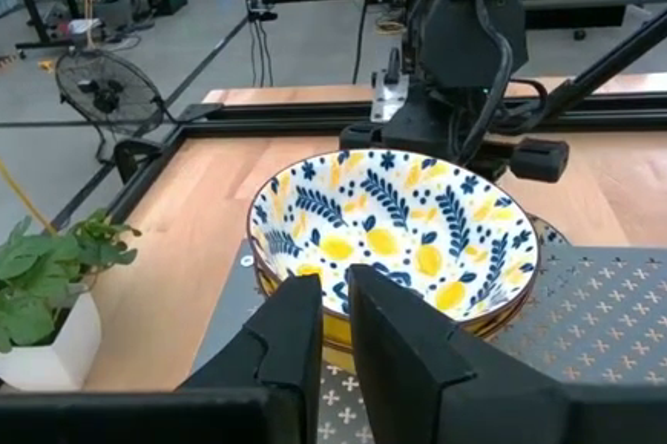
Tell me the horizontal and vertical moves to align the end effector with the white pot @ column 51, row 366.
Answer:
7.3 in left / 7.7 in down
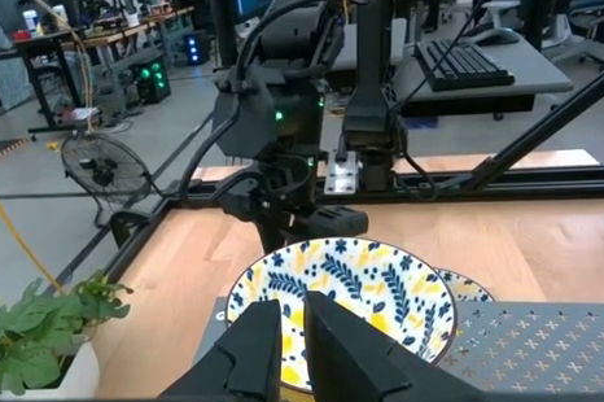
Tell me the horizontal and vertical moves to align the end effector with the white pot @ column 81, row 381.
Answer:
6.6 in left / 8.4 in down
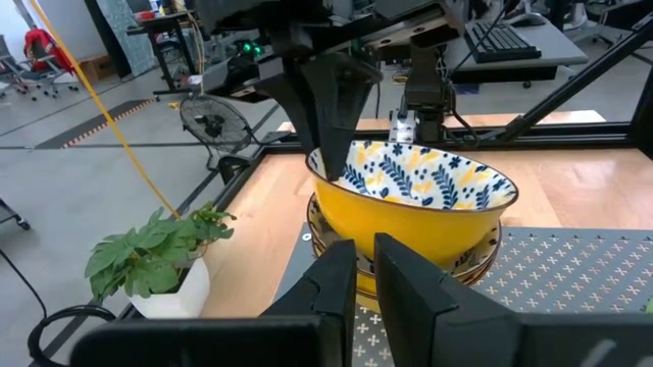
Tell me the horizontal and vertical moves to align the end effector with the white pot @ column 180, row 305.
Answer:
7.1 in left / 7.8 in down
